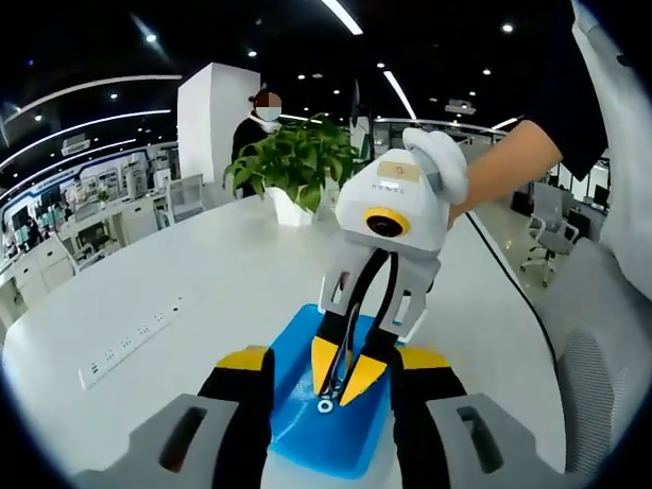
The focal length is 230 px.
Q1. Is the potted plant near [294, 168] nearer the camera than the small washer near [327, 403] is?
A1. No

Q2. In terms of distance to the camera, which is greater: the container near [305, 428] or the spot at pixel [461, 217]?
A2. The spot at pixel [461, 217]

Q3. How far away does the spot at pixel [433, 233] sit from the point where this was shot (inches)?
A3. Approx. 5.0in

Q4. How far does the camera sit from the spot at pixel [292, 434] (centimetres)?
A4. Approx. 15.0cm

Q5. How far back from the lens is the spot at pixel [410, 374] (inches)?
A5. Approx. 2.9in

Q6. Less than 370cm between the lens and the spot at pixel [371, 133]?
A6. Yes

